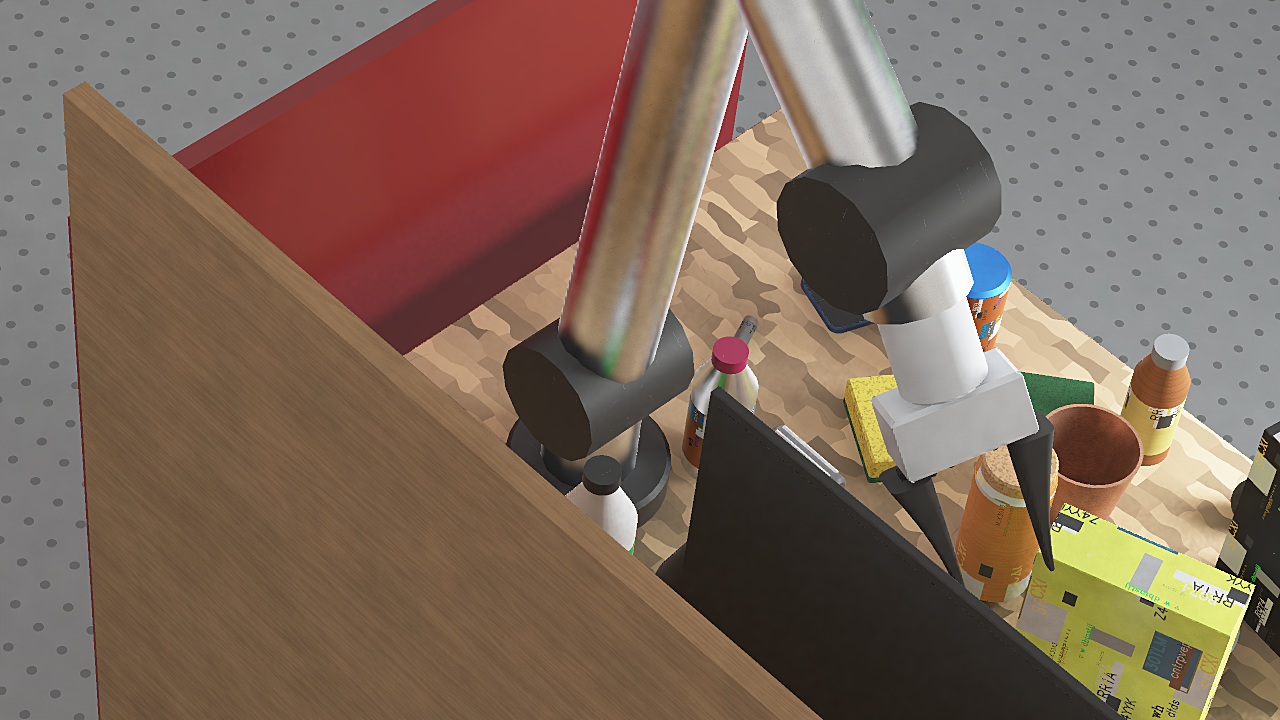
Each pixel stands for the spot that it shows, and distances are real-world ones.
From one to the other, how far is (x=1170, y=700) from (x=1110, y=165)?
1.82 metres

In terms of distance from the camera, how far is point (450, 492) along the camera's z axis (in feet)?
7.25

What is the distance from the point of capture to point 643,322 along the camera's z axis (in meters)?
2.60

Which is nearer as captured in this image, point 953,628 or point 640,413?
point 953,628

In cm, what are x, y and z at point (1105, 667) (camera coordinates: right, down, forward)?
(36.4, 24.1, 260.6)

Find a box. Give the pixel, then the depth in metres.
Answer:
(1133,618), 2.550 metres

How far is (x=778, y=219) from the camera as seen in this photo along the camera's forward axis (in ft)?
7.57

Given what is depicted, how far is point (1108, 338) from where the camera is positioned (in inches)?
162.71

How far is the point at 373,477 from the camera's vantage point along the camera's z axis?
2284 millimetres

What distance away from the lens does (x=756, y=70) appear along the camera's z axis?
14.404ft

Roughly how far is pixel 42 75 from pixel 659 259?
6.303ft

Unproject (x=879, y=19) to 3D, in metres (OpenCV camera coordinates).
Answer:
(0.322, -0.458, 4.475)

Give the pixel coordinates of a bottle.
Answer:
[1158,396]

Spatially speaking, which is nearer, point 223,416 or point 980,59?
point 223,416

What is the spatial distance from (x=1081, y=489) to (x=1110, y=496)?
3.1cm

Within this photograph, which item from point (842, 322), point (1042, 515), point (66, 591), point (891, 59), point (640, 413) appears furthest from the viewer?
point (891, 59)

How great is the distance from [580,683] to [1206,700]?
602mm

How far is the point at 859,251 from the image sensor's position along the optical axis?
88.69 inches

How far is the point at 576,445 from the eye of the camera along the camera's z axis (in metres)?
2.69
